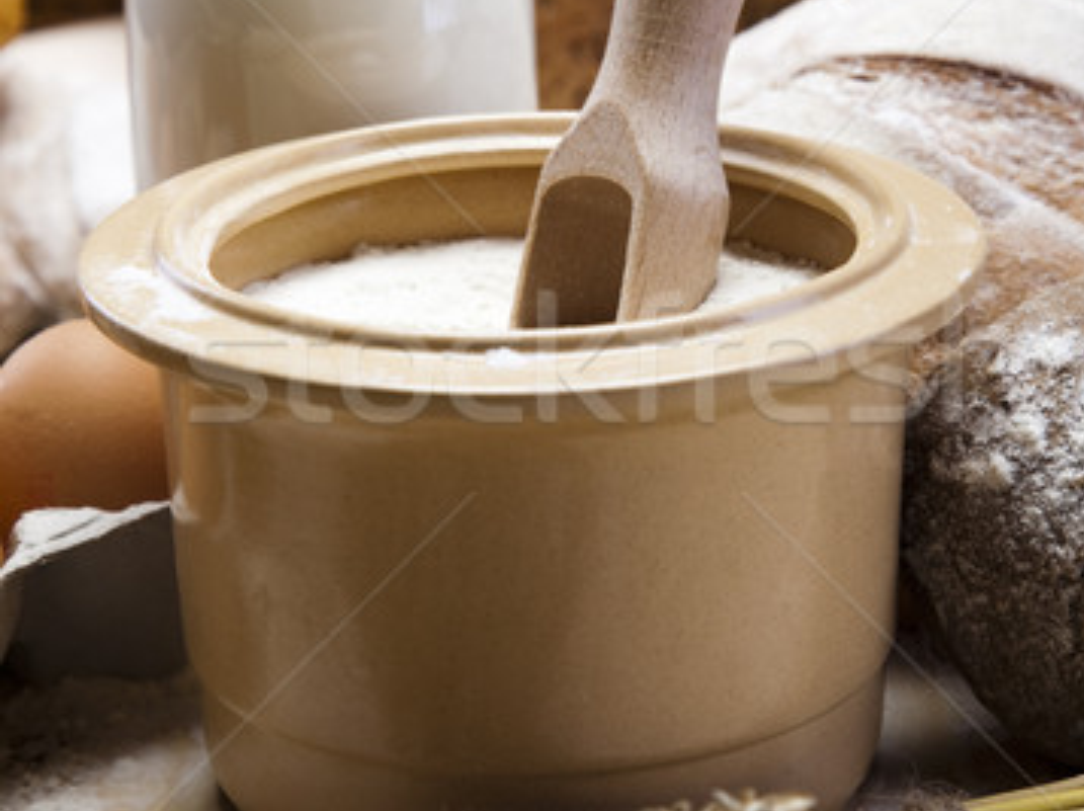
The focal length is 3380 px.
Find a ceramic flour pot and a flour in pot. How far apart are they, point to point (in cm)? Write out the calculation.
Ceramic flour pot: at (526, 493), depth ≈ 54.8 cm
Flour in pot: at (472, 287), depth ≈ 62.5 cm
Difference across the image ≈ 3.7 cm
Depth difference = 62.5 - 54.8 = 7.7 cm
Total distance = sqrt(difference across the image^2 + depth difference^2) = sqrt(3.7^2 + 7.7^2) = 8.5 cm
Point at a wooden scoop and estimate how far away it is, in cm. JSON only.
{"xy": [654, 86], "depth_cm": 60.2}
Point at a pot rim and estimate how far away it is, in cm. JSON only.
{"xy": [511, 362], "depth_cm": 54.1}
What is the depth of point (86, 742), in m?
0.637
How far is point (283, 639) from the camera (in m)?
0.572
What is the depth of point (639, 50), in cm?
60.4
